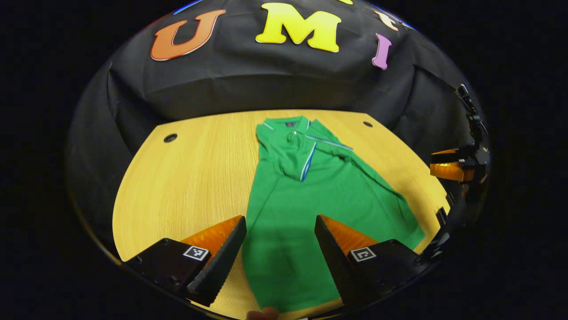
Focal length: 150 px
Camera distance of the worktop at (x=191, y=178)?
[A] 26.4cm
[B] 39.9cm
A
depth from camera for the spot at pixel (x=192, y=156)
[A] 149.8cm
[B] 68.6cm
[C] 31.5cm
C
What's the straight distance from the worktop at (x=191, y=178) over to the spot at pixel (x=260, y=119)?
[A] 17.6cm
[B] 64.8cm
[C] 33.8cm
C
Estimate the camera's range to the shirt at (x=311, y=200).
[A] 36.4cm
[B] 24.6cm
B
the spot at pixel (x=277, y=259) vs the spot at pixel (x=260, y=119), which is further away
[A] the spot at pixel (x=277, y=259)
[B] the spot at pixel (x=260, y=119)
B
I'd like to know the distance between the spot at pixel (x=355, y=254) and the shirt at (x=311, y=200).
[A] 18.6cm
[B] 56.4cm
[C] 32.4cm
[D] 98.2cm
A
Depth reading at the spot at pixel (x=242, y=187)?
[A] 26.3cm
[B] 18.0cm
A
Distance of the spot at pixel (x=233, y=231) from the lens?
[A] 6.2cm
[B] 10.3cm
B
